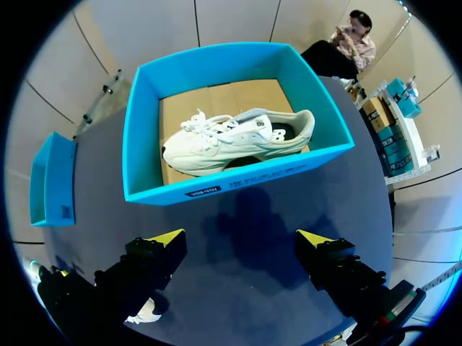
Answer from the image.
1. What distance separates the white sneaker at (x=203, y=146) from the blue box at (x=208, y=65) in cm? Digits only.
22.7
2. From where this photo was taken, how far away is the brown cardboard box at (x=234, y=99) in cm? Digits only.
36.1
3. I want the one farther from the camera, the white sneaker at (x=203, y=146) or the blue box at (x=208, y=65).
blue box
